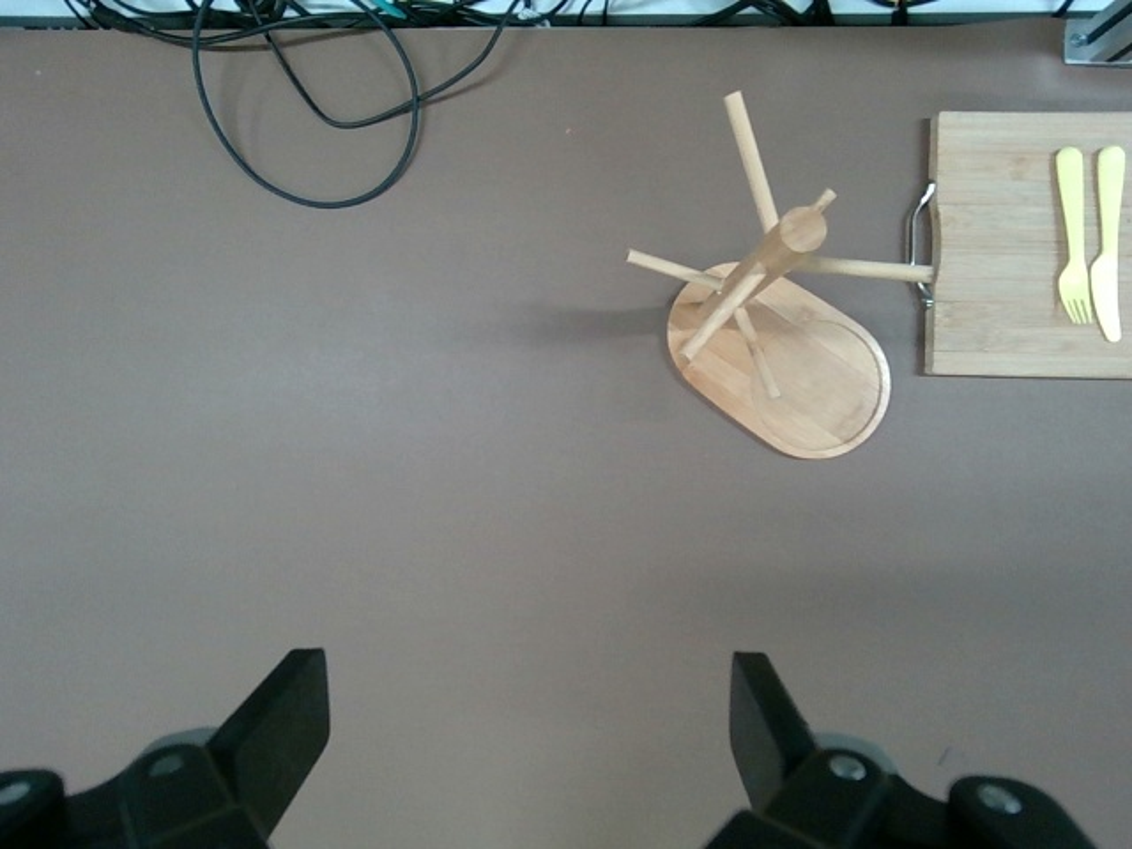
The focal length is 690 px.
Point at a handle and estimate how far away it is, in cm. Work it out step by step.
Pixel: (1070, 163)
Edges: (1070, 147), (1070, 257)
Apparent size = 257 − 147 = 110 px
Actual size ≈ 9.8 cm
Distance = focal length × actual size / apparent size = 690 × 9.8 / 110 = 61.5 cm
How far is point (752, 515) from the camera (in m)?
0.644
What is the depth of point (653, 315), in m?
0.646
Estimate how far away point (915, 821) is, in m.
0.099
